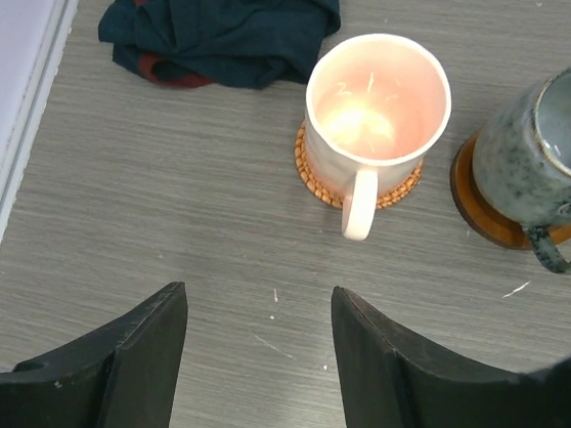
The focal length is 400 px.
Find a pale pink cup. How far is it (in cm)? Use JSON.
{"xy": [361, 179], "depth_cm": 24.3}
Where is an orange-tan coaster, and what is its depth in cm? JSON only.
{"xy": [482, 217], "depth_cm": 30.8}
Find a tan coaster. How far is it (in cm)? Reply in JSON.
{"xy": [314, 184], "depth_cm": 32.9}
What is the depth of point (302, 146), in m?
0.335
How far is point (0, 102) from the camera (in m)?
0.367
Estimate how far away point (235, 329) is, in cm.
31.7
